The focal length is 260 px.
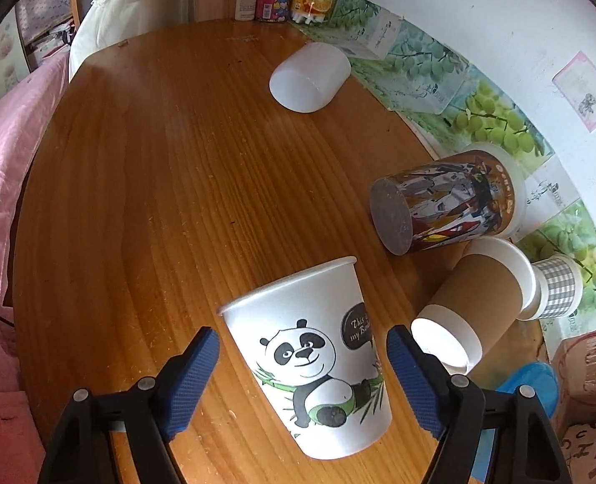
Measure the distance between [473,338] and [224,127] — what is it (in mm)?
250

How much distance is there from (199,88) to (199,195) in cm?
15.8

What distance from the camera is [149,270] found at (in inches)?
5.90

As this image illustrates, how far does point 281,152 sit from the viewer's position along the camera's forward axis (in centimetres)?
20.9

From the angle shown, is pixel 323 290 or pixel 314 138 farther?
pixel 314 138

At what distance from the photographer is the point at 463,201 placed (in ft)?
0.456

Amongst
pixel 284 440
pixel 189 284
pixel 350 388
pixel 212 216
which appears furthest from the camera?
pixel 212 216

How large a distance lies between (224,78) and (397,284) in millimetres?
287

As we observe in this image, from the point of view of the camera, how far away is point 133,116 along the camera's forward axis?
20.9cm

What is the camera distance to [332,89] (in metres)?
0.218

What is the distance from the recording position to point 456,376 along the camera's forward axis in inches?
2.58

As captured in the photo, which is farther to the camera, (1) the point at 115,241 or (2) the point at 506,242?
(1) the point at 115,241

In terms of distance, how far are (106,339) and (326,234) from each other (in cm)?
17.1

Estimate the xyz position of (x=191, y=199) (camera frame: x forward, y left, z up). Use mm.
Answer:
(177, 78, 32)

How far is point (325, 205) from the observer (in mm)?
192

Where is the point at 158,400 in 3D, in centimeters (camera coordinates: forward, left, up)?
(6.0, 4.4, -4.8)

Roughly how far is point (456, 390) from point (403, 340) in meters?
0.033

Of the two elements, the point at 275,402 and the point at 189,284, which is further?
the point at 189,284

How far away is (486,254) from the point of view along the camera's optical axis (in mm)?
137

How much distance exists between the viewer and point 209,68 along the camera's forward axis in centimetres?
26.2

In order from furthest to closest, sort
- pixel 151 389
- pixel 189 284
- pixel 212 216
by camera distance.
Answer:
1. pixel 212 216
2. pixel 189 284
3. pixel 151 389

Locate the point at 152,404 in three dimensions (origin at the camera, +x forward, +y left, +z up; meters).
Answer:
(0.058, 0.046, -0.049)

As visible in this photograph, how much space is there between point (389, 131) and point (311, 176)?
0.406 feet
